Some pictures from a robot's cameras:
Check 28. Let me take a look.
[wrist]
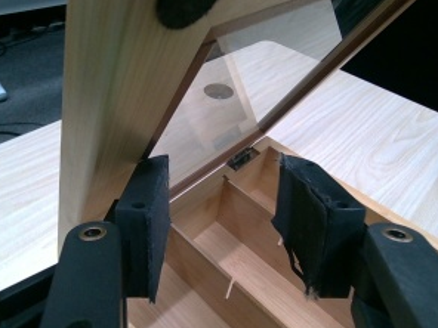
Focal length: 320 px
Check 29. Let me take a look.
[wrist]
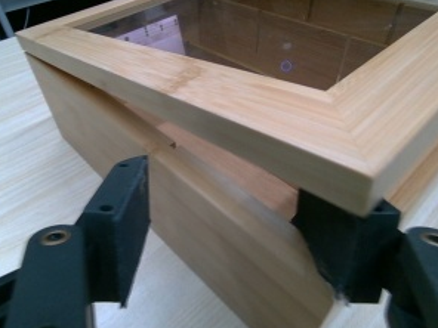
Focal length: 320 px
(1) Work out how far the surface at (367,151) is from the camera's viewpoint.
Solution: roughly 0.2 feet
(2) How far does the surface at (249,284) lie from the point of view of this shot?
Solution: roughly 0.4 feet
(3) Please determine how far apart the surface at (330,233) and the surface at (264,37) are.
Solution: roughly 0.7 feet
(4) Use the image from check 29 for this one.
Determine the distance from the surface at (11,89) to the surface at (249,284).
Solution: roughly 1.1 feet
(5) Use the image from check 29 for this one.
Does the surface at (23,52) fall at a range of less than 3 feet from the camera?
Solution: yes
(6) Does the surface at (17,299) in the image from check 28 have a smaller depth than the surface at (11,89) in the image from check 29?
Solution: yes
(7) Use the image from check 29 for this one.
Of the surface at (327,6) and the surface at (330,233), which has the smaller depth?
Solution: the surface at (330,233)
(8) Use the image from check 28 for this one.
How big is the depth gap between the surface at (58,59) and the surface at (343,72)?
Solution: roughly 4.1 feet
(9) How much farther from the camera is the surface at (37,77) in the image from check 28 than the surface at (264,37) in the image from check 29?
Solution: 4.8 feet
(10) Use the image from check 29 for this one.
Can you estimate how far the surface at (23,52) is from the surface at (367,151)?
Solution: roughly 1.4 feet
